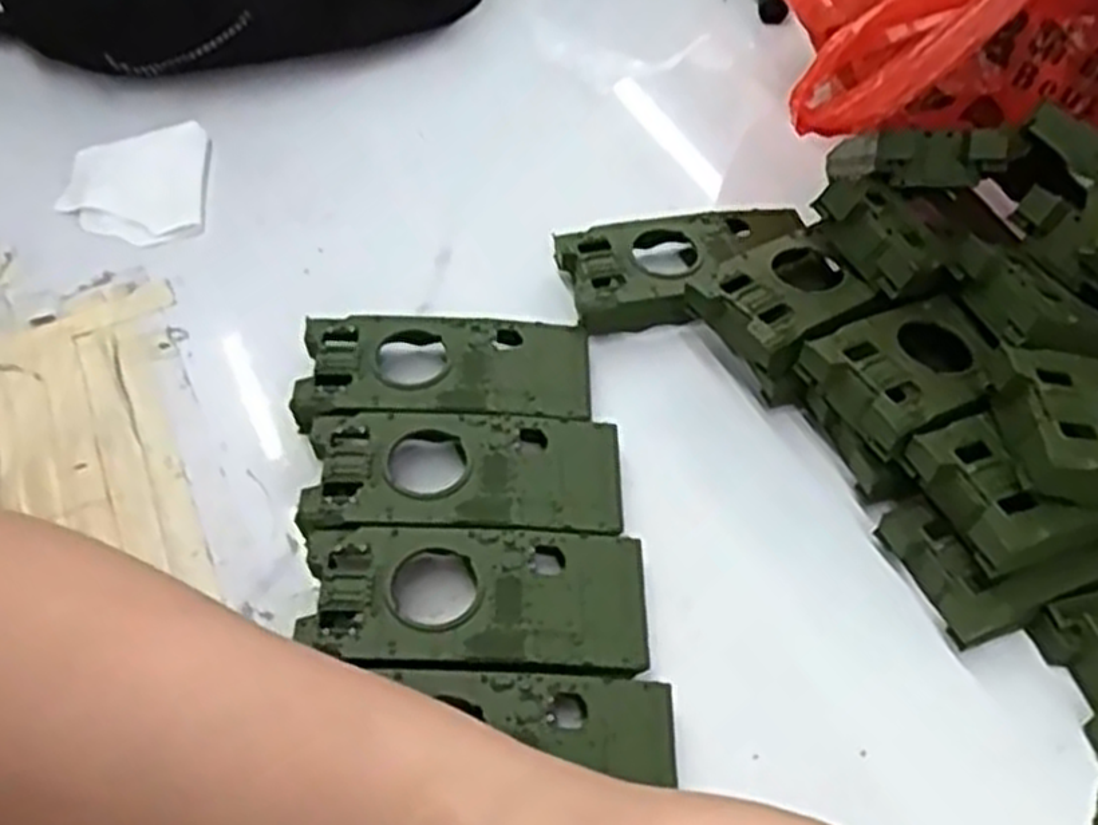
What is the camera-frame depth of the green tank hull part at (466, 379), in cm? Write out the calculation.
Opposite edges: (295, 384), (589, 371)
Physical size parallel to the image plane ≈ 10.8 cm
Apparent size = √((589 − 295)² + (384 − 371)²) = 294 px
Focal length ≈ 1010 px
Depth = focal length × physical size / apparent size = 1010 × 10.8 / 294 = 37.1 cm
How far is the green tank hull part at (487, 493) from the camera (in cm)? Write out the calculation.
Opposite edges: (306, 490), (620, 488)
Physical size parallel to the image plane ≈ 10.6 cm
Apparent size = √((620 − 306)² + (490 − 488)²) = 314 px
Depth = focal length × physical size / apparent size = 1010 × 10.6 / 314 = 34.1 cm
